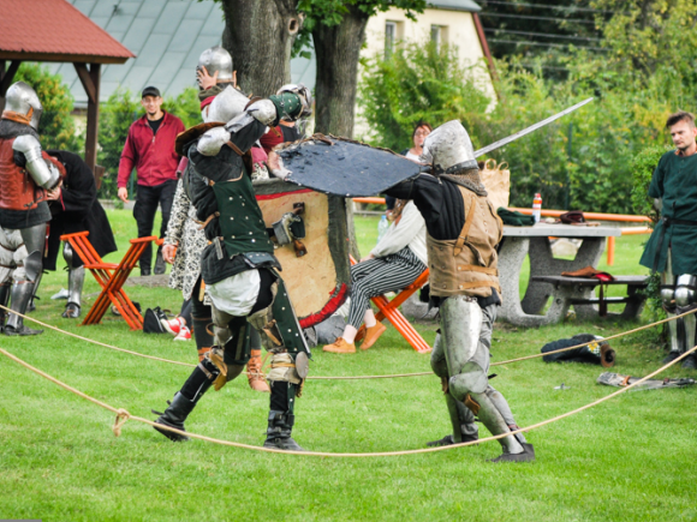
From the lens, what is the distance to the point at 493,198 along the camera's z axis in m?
19.6

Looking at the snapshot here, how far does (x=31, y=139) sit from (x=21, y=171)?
288 mm

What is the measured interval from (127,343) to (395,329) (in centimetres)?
333

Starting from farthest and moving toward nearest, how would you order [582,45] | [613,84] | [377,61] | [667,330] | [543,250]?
[582,45], [613,84], [377,61], [543,250], [667,330]

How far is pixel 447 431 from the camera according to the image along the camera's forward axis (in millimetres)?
11472

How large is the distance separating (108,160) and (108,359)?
27.1 metres

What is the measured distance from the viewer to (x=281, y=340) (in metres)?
9.91

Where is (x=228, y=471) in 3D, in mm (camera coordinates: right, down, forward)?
(-577, 1015, 9265)

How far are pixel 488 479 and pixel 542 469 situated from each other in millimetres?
495

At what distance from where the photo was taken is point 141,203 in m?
22.3

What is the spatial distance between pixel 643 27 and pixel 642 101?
2181cm

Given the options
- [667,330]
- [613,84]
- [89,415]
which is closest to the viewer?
[89,415]

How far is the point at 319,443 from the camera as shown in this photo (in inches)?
414

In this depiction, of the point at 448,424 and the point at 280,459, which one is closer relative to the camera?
the point at 280,459

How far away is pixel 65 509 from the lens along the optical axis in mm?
8047

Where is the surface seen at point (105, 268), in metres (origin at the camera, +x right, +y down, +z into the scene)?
(-2.20, 0.07, 17.38)

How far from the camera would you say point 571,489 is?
905cm

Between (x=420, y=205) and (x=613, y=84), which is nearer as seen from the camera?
(x=420, y=205)

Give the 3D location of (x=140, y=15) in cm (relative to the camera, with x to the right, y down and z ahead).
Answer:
(-622, -735, 5731)

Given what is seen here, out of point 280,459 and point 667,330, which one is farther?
point 667,330

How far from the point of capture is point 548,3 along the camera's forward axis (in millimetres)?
71549

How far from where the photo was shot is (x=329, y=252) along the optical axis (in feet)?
35.2

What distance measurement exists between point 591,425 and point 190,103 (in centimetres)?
3090
